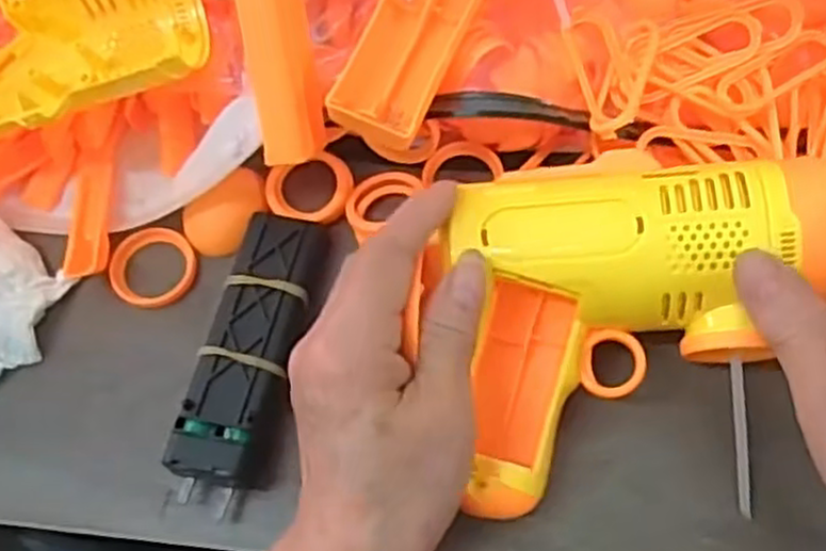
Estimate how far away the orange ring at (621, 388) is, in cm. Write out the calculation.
Edges: (613, 329), (613, 399)
True span ≈ 2.5 cm
Span in pixels = 399 - 329 = 70 px
Focal length ≈ 800 px
Distance from the camera = focal length × true span / span in pixels = 800 × 2.5 / 70 = 28.6 cm
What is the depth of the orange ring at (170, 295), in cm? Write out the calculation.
Edges: (107, 267), (198, 267)
True span ≈ 3.8 cm
Span in pixels = 198 - 107 = 91 px
Distance from the camera = focal length × true span / span in pixels = 800 × 3.8 / 91 = 33.4 cm
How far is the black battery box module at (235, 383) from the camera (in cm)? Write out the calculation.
Edges: (316, 223), (219, 515)
True span ≈ 12.1 cm
Span in pixels = √((316 - 219)² + (515 - 223)²) = 308 px
Distance from the camera = focal length × true span / span in pixels = 800 × 12.1 / 308 = 31.4 cm
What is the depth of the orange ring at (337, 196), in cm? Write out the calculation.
Edges: (264, 187), (353, 187)
True span ≈ 3.8 cm
Span in pixels = 353 - 264 = 89 px
Distance from the camera = focal length × true span / span in pixels = 800 × 3.8 / 89 = 34.2 cm
